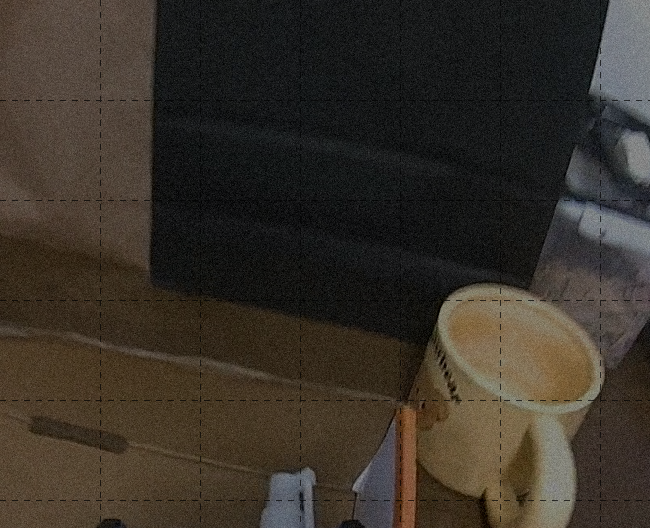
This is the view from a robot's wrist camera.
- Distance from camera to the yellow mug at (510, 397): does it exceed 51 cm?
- No.
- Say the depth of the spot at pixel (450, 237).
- Approx. 37.2 cm.
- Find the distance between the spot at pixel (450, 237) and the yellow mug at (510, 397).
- Approx. 12.8 cm.
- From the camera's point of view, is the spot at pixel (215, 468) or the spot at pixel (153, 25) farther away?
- The spot at pixel (153, 25).
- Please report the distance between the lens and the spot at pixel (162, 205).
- Approx. 39.7 cm.
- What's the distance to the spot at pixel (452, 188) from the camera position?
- Approx. 35.8 cm.
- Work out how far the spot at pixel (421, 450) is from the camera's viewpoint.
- Approx. 31.8 cm.
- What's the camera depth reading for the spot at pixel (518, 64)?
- Approx. 31.4 cm.
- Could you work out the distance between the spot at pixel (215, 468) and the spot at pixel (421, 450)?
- Approx. 11.2 cm.
